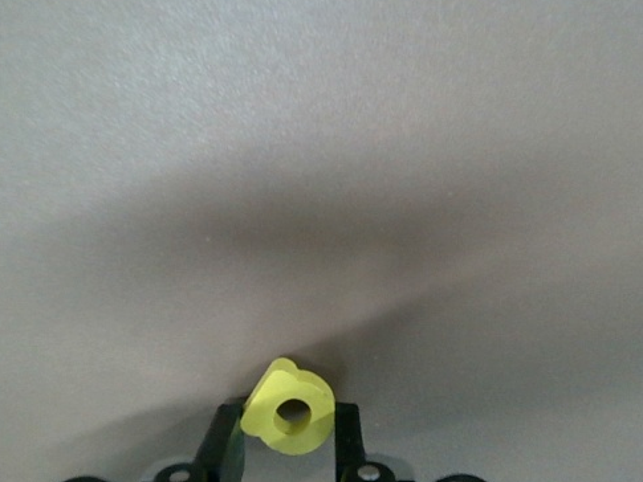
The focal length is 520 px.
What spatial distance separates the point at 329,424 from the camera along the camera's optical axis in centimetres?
14.9

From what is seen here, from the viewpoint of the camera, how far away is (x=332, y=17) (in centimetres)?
14.1

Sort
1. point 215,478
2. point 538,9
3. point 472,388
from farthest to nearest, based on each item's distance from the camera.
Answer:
point 472,388
point 538,9
point 215,478

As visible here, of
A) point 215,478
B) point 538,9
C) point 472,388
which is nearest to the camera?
point 215,478

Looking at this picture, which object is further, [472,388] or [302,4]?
[472,388]

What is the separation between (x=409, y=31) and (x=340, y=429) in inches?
4.44

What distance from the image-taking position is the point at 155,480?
11.7 centimetres

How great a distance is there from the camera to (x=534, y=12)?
5.71 inches

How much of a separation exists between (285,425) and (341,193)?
0.230ft

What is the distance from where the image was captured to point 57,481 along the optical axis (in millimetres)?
160

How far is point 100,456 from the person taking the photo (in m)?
0.159

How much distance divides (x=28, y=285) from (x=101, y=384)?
0.037 meters

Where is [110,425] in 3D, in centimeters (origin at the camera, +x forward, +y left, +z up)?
(15.8, 6.5, -5.7)

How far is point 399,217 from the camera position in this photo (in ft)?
0.502

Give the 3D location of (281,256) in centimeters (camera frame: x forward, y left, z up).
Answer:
(15.2, 1.2, -0.4)

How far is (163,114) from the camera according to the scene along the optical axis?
0.142 m

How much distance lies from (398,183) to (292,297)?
0.046 metres

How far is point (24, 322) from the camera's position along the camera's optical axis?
149mm

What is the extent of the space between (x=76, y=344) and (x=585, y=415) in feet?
0.540

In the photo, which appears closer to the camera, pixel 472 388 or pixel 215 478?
pixel 215 478

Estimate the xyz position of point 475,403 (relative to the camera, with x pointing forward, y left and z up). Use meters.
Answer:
(0.167, -0.050, -0.053)

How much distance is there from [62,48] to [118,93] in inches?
0.72

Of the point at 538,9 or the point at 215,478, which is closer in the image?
the point at 215,478
